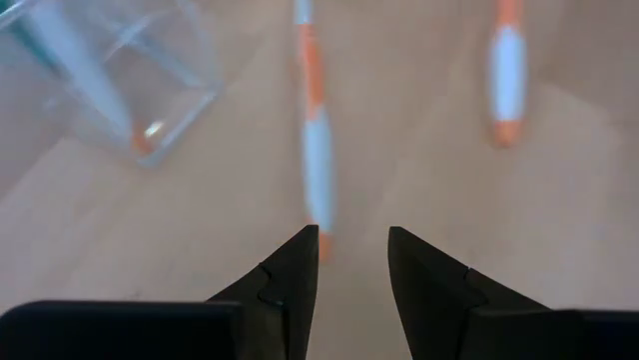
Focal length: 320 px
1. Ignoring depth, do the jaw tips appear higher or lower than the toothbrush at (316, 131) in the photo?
Lower.
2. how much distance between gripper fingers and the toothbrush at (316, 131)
6 cm.
